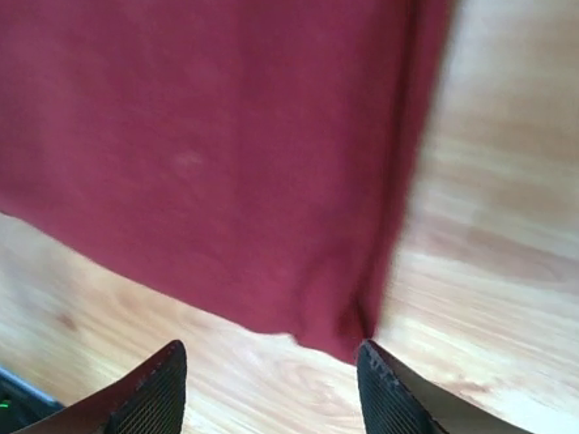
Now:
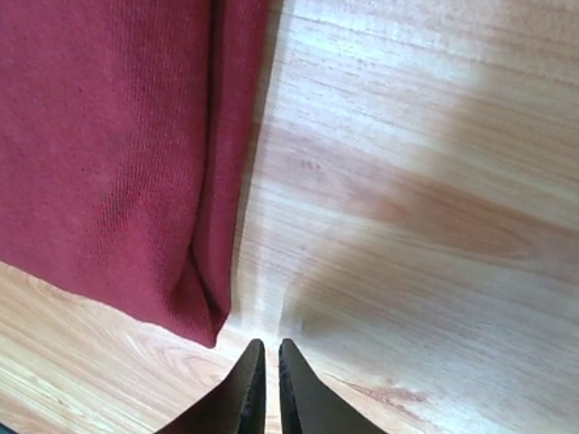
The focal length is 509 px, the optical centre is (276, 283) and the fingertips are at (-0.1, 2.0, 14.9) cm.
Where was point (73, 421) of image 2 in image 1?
[190, 432]
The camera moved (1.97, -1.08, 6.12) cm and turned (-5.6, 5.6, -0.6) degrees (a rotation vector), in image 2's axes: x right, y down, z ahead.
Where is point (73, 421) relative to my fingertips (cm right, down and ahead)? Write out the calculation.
In image 1: (190, 432)
Lens distortion: small
Without the rotation = (190, 432) rotated by (5.6, -5.6, 0.6) degrees = (139, 381)
Parallax in x = 139 - 73 = 66 px
Pixels from centre = 139 - 276 = -137 px
Depth = (focal length * move right - pixels from centre * move ahead) / parallax = (509 * 1.97 - (-137) * 6.12) / 66 = (1002.73 - (-838.44)) / 66 = 1841.17 / 66 = 27.9 cm
Right of the camera = (x - centre x) * depth / focal length = (73 - 276) * 27.9 / 509 = -11.1 cm
Down from the camera = (y - centre y) * depth / focal length = (421 - 283) * 27.9 / 509 = 7.6 cm
From the fingertips = (right, down, depth) - fingertips = (-11.1, 7.6, 27.9) - (-0.1, 2.0, 14.9) = (-11.0, 5.6, 13.0) cm
If I closed now, would that point be between the fingertips? no
